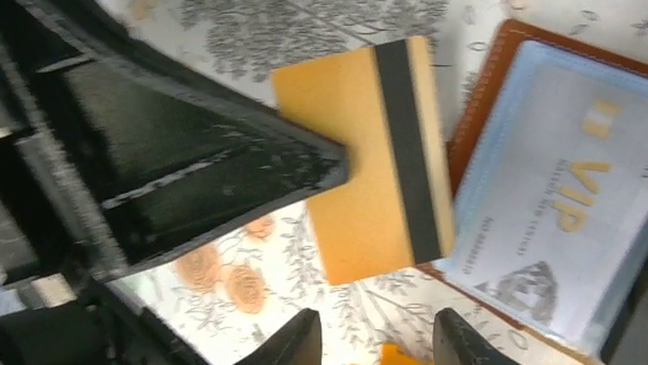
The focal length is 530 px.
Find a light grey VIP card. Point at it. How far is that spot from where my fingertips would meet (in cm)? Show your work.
Where the fingertips would meet: pixel (376, 321), depth ~ 14.9 cm
Light grey VIP card: pixel (597, 139), depth ~ 17.6 cm
Forward = object depth - fingertip depth = 17.6 - 14.9 = 2.7 cm
Right of the fingertips ~ 7.3 cm
Down from the fingertips ~ -5.7 cm
Distance = sqrt(forward**2 + right**2 + down**2) = sqrt(2.7**2 + 7.3**2 + (-5.7)**2) = 9.6 cm
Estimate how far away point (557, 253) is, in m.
0.190
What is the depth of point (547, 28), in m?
0.188
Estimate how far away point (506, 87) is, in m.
0.191
